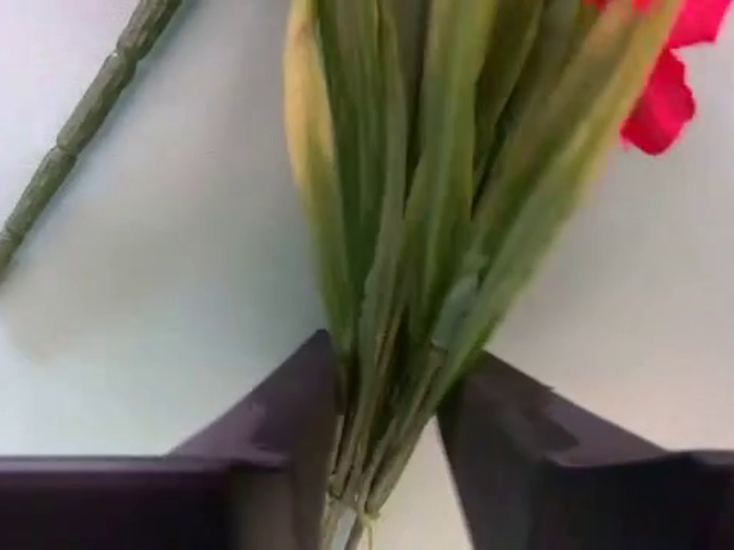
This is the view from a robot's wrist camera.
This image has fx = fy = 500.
How far from the camera would you say the point at x=453, y=179 is? A rough figure will do. Tell me briefly. 8 cm, roughly.
Distance from the point at x=508, y=401 to the bare green stem near x=68, y=153? A rough figure will do. Tell me briefly. Just about 9 cm.
Distance, the point at x=681, y=115 to the point at x=661, y=271? A rough figure will do. Answer in a sentence. My estimate is 3 cm.
